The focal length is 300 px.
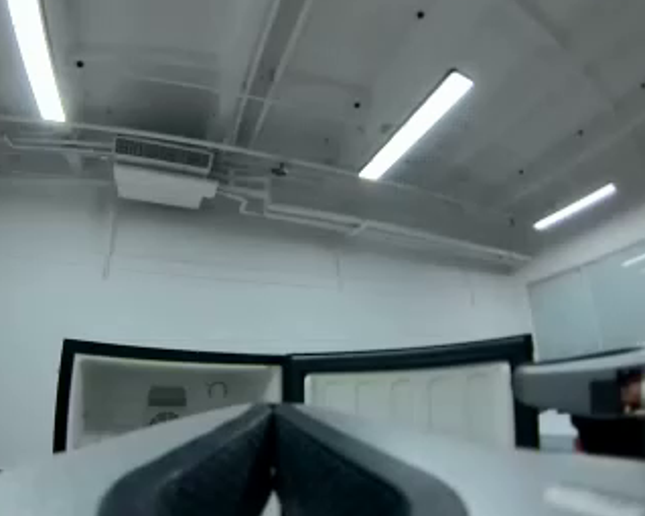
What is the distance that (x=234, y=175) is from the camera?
284.8cm

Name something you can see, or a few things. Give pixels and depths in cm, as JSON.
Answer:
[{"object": "fridge", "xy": [167, 403], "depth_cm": 61.6}]

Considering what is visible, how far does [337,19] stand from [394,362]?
2455mm

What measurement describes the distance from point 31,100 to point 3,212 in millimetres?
1236

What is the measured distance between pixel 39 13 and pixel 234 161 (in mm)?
2103

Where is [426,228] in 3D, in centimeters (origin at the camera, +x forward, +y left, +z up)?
(407.9, -138.5, 38.4)

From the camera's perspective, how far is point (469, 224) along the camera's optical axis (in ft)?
14.843

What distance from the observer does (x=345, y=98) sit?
2.735 m

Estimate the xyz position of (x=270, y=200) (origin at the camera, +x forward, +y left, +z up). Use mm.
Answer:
(2993, 504, 582)

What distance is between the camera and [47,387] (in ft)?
6.278

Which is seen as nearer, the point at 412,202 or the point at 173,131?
the point at 173,131

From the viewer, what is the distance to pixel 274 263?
3321 millimetres

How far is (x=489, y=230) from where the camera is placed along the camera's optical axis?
15.636 feet

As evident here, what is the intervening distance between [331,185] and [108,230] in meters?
2.493

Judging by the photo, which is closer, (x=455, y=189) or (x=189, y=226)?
(x=189, y=226)

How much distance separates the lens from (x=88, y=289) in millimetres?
2329

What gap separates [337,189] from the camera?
3.582 m
